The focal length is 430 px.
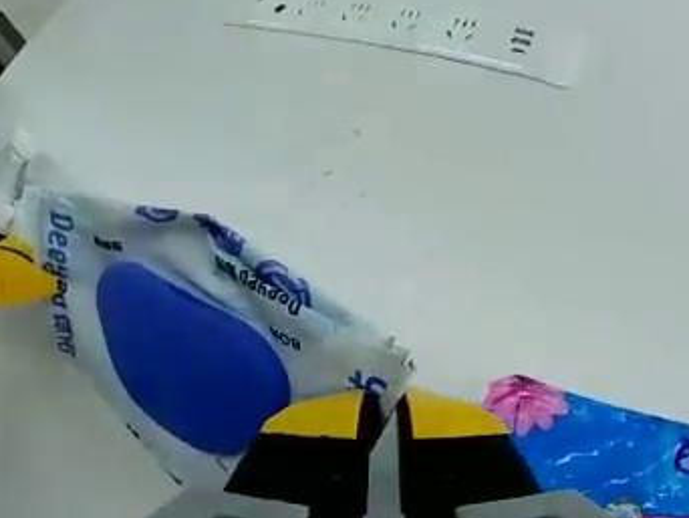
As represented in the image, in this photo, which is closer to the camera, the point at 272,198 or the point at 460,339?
the point at 460,339

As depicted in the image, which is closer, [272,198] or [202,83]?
[272,198]

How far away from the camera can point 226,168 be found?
25.6 centimetres

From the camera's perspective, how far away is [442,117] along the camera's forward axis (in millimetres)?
231

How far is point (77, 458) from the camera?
20.8 centimetres

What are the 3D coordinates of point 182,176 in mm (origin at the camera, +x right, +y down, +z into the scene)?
(-108, -52, 264)

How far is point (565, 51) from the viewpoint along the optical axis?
0.745 ft

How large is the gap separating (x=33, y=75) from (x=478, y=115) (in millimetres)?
551

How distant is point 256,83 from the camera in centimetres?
28.0

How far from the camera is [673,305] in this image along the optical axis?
0.16 m

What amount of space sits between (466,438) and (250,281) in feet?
0.30

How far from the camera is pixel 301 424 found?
97 millimetres

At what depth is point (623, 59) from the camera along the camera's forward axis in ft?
0.70

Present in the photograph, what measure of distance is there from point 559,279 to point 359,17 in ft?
0.77

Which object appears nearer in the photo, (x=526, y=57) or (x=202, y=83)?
(x=526, y=57)

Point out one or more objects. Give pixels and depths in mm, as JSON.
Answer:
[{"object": "blue oval lid", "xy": [192, 335], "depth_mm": 160}]

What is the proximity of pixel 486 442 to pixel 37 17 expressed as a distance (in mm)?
2245

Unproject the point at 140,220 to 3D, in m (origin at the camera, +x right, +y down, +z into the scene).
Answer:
(-0.088, -0.014, 0.167)
